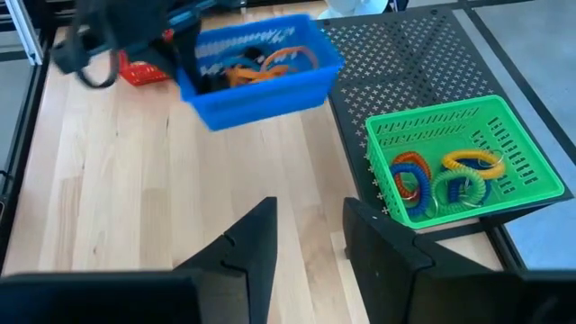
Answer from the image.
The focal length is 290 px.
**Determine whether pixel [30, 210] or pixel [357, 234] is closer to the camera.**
Pixel [357, 234].

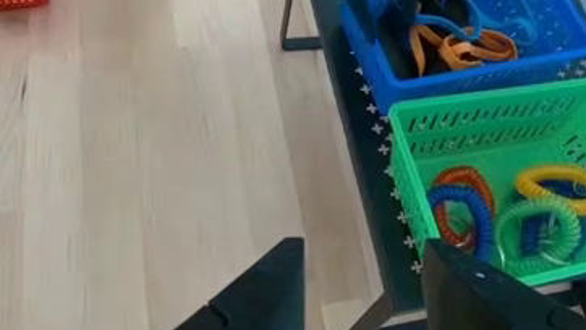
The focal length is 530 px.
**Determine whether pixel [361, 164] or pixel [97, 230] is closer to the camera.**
Pixel [361, 164].

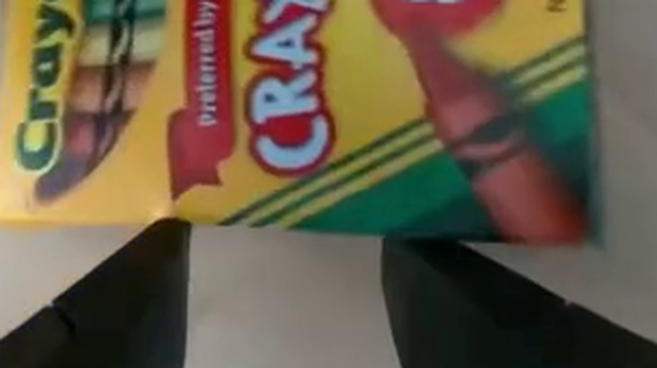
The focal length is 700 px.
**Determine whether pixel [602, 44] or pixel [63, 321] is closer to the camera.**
Pixel [63, 321].

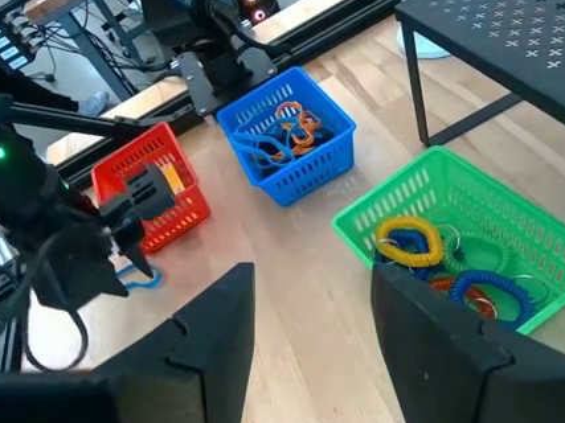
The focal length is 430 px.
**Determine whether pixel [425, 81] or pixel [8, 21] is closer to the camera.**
Pixel [425, 81].

